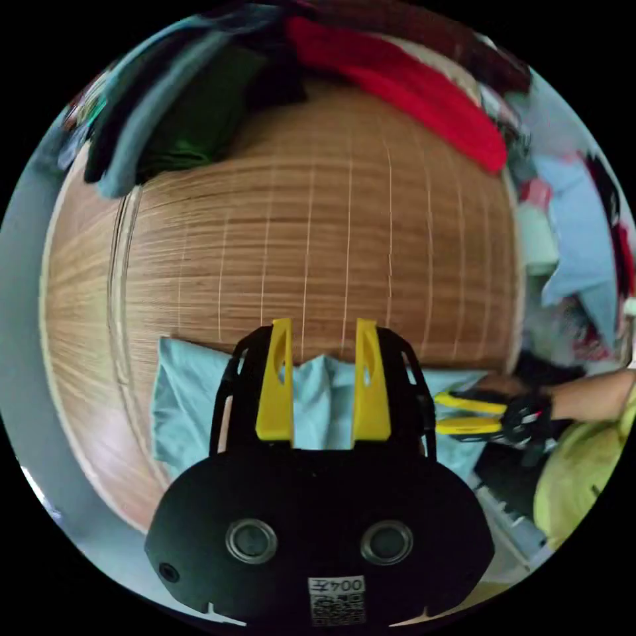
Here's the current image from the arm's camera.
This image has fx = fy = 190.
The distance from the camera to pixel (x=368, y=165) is 21.5 cm.
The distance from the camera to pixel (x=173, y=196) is 19.5 cm.
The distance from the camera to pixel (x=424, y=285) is 24.0 cm.
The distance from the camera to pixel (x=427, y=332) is 24.8 cm.
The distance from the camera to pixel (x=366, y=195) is 22.1 cm.
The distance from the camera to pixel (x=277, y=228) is 21.9 cm.
